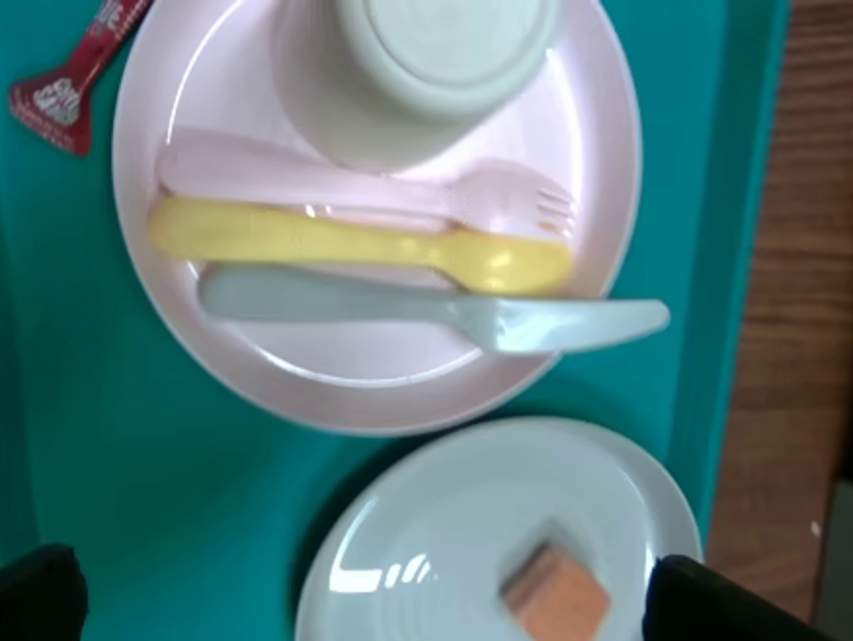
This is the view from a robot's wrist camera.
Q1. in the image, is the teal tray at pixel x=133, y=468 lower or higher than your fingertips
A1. In the image, the teal tray at pixel x=133, y=468 appears higher than the fingertips.

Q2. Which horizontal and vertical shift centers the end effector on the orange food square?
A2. Adjust 8 cm right and 14 cm down.

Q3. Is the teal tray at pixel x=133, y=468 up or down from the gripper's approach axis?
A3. Go down.

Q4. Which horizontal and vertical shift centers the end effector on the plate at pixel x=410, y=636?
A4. Adjust 2 cm right and 17 cm down.

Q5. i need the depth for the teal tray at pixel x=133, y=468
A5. Around 25 cm.

